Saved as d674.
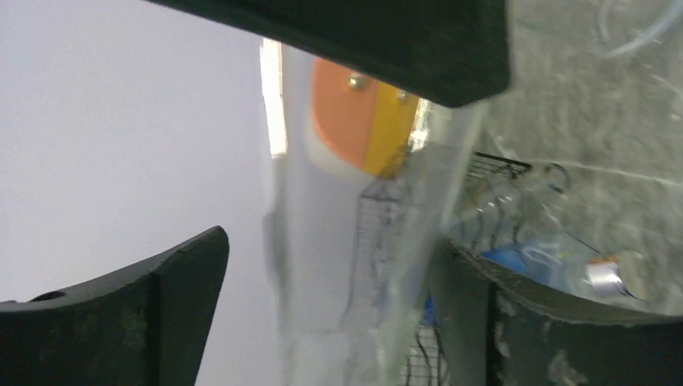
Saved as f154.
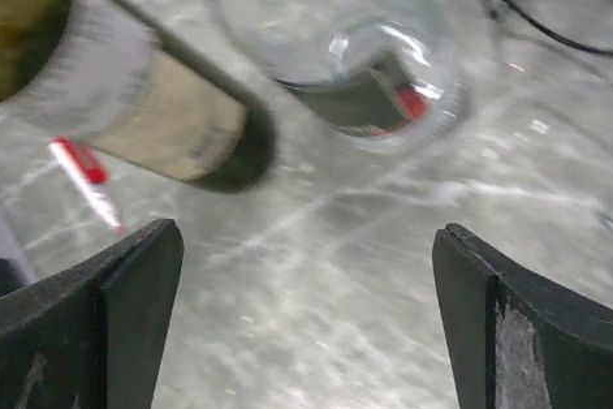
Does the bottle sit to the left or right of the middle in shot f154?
left
